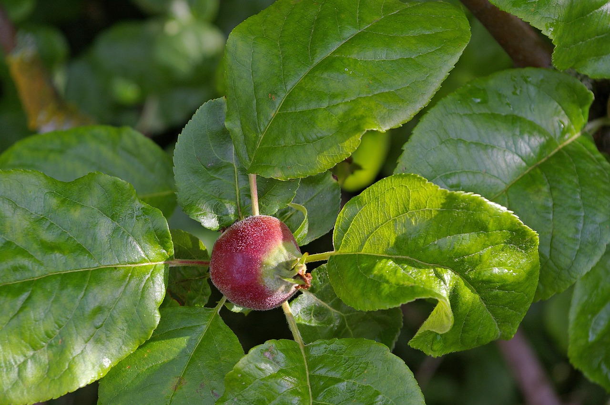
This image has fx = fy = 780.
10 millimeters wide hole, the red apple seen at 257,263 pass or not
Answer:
No.
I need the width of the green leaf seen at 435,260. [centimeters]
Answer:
5.1
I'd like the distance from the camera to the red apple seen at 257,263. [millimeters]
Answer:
252
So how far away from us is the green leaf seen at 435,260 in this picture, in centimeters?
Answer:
24.5
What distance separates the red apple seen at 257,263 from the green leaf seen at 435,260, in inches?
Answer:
2.2
